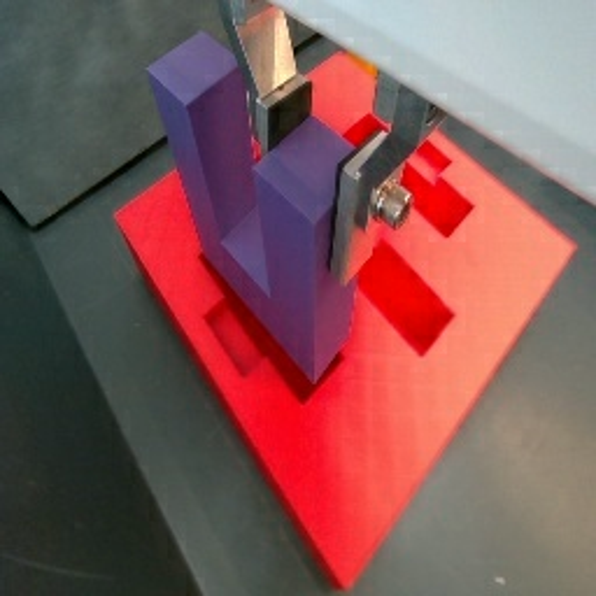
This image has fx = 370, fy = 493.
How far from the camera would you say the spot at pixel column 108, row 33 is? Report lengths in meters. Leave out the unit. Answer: 0.327
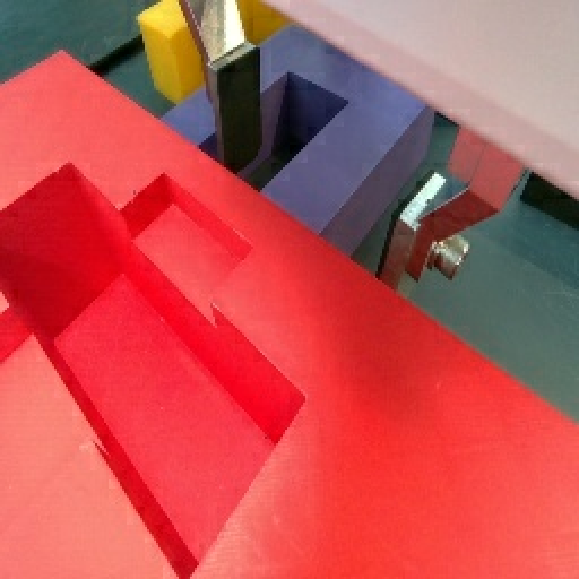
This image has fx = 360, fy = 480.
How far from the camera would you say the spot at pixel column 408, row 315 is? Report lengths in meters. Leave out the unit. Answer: 0.083
